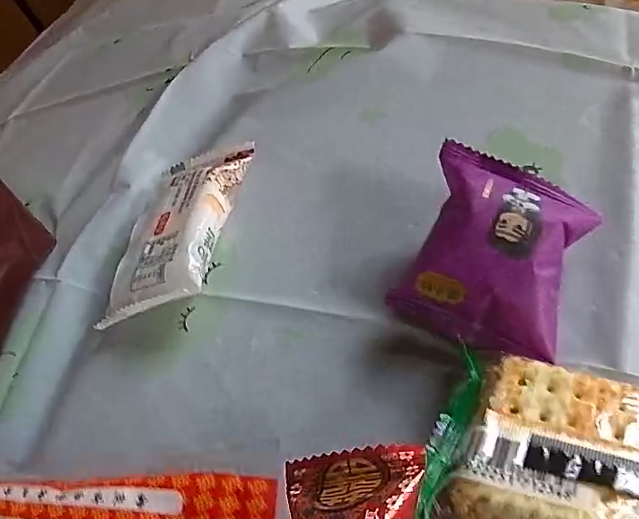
Find the distance between point (400, 423) and the camera. Roughly is fine.
Answer:
It's 6 inches away.
Please tell me whether point (520, 262) or point (359, 510) is farther from the camera.
Answer:
My answer is point (520, 262).
Relative to the camera, is point (21, 41) farther off than point (249, 89)?
Answer:
Yep
Depth reading at point (423, 176)? Roughly is fine.
Answer:
Estimated at 8 inches.
Give the depth of point (634, 208) relative to the camera. Roughly is fine.
Answer:
About 7 inches from the camera.
Any idea how far point (249, 89) is from point (400, 423)? Roughly is fine.
Answer:
It comes to 8 inches.
What is the direct line distance between point (423, 176) and point (634, 208)? Roughly is fine.
Answer:
I'd say 3 inches.
